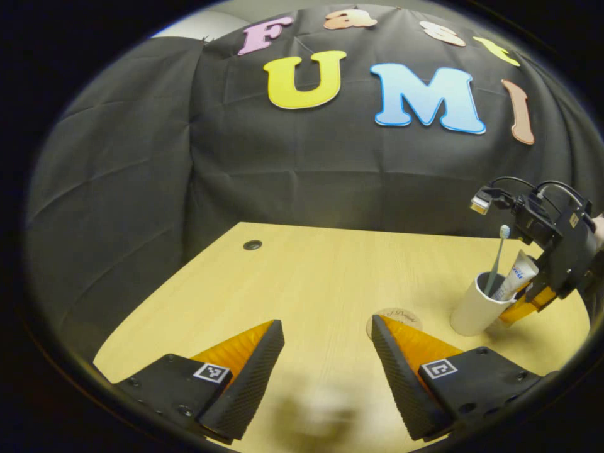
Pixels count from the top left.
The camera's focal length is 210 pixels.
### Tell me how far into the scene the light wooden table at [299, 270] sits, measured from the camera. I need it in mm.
453 millimeters

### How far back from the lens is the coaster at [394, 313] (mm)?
303 millimeters

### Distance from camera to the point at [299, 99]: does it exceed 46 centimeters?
yes

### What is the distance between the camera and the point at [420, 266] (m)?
0.419 meters

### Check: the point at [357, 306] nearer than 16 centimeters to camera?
no

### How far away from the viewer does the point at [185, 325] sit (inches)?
11.8 inches

